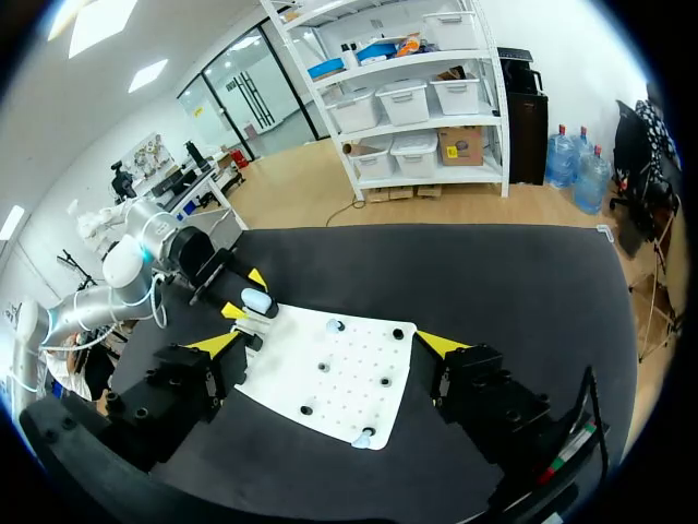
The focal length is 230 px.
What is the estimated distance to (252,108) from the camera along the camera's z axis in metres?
3.340

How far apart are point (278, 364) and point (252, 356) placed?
52 mm

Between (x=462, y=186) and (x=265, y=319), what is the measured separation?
1.701m

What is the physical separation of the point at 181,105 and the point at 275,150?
98.54 inches

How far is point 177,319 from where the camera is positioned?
1.511 feet

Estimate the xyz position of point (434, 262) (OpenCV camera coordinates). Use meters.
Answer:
(0.146, 0.012, 0.319)

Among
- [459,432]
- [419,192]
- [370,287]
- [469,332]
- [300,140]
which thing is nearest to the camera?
[459,432]

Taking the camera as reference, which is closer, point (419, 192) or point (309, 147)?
point (419, 192)

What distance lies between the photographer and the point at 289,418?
234 millimetres

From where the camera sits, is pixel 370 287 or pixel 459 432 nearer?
pixel 459 432

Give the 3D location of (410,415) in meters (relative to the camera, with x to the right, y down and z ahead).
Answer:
(0.081, 0.173, 0.195)

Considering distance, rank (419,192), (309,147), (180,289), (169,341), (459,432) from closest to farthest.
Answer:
(459,432) → (169,341) → (180,289) → (419,192) → (309,147)

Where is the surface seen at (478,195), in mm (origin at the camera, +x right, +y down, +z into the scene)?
(1019, -420, 1384)

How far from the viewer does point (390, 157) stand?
1525 millimetres

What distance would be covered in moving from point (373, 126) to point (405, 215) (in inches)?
25.52

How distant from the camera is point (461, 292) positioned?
0.886 ft

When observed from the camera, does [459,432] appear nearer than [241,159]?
Yes

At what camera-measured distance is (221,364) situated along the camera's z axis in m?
0.076

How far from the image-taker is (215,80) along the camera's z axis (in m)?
2.886

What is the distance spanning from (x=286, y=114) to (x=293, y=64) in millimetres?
926

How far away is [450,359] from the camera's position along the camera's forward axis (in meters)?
0.066

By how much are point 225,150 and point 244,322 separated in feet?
16.063

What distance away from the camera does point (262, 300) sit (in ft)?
1.053
